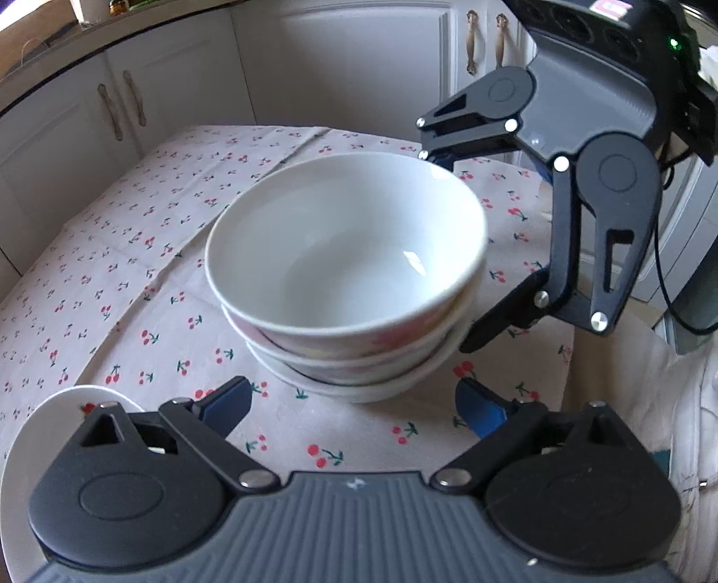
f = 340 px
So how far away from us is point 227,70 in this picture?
About 68.6cm

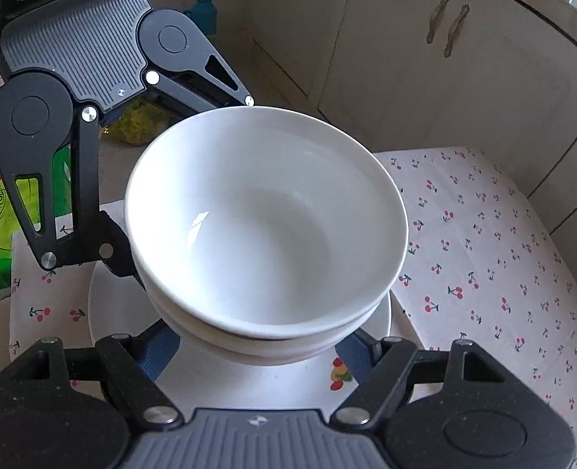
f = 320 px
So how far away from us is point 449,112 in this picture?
About 65.2cm

